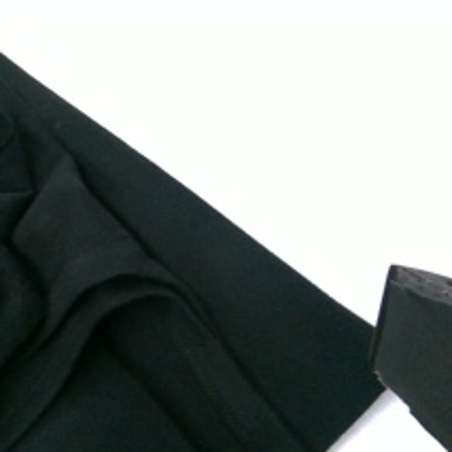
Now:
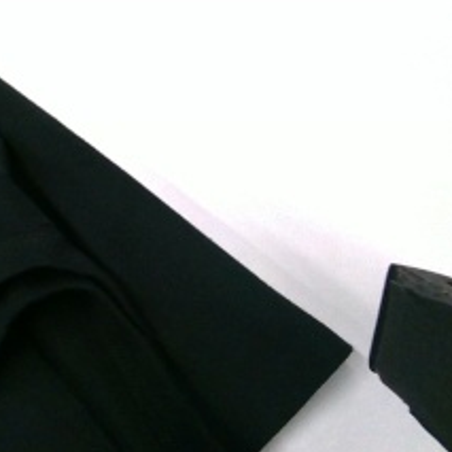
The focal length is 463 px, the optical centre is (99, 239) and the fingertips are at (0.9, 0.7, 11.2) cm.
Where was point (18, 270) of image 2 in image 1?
[105, 277]
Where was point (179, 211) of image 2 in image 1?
[240, 226]
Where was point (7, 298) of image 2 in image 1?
[92, 302]
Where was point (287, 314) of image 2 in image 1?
[348, 323]
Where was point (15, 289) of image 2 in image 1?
[100, 295]
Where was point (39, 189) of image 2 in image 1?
[108, 204]
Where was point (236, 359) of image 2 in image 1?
[303, 363]
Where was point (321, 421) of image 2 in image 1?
[387, 422]
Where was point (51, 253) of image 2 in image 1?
[135, 262]
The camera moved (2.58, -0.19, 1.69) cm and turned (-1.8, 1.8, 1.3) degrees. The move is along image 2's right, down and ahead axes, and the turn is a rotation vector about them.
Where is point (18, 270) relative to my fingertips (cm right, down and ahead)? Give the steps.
Match in image 1: (105, 277)
Lens distortion: small
Corrected for the turn = (105, 277) rotated by (1.8, -1.8, -1.3) degrees = (91, 262)
Shift in x = 91 − 18 = 73 px
Pixels from centre = 91 − 99 = -8 px
Depth = (focal length × move right − pixels from centre × move ahead) / shift = (463 × 2.58 − (-8) × 1.69) / 73 = (1194.54 − (-13.52)) / 73 = 1208.06 / 73 = 16.5 cm
Right of the camera = (x − centre x) × depth / focal length = (18 − 99) × 16.5 / 463 = -2.9 cm
Down from the camera = (y − centre y) × depth / focal length = (270 − 239) × 16.5 / 463 = 1.1 cm
Offset = (right, down, depth) − fingertips = (-2.9, 1.1, 16.5) − (0.9, 0.7, 11.2) = (-3.8, 0.4, 5.3) cm
Between the fingers? no
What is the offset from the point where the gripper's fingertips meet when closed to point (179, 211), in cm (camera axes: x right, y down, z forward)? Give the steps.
Match in image 1: (240, 226)
Lens distortion: small
Corrected for the turn = (240, 226) rotated by (1.8, -1.8, -1.3) degrees = (224, 209)
Shift in x = 224 − 179 = 45 px
Pixels from centre = 224 − 99 = 125 px
Depth = (focal length × move right − pixels from centre × move ahead) / shift = (463 × 2.58 − 125 × 1.69) / 45 = (1194.54 − 211.25) / 45 = 983.29 / 45 = 21.9 cm
Right of the camera = (x − centre x) × depth / focal length = (179 − 99) × 21.9 / 463 = 3.8 cm
Down from the camera = (y − centre y) × depth / focal length = (211 − 239) × 21.9 / 463 = -1.3 cm
Offset = (right, down, depth) − fingertips = (3.8, -1.3, 21.9) − (0.9, 0.7, 11.2) = (2.9, -2.0, 10.7) cm
Between the fingers? no
